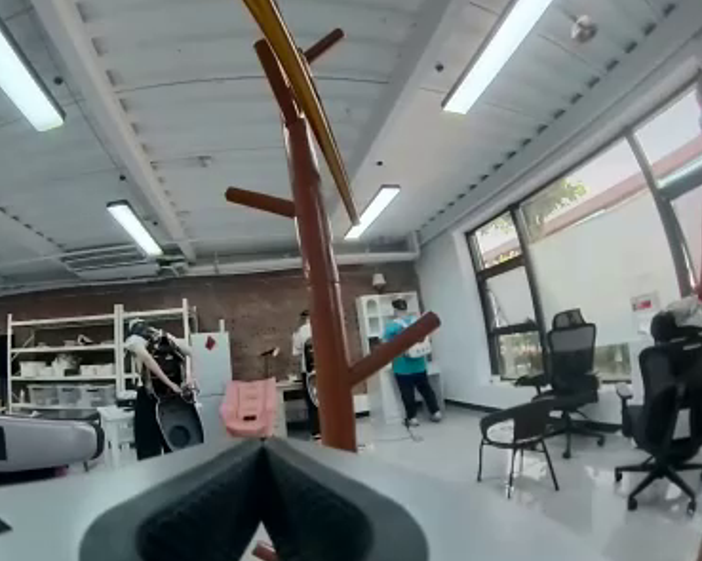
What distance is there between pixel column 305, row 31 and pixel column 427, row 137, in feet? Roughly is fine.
About 5 feet.
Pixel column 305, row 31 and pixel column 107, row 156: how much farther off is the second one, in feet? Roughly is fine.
About 1 foot.
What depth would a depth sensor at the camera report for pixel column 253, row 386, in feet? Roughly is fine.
About 11 feet.
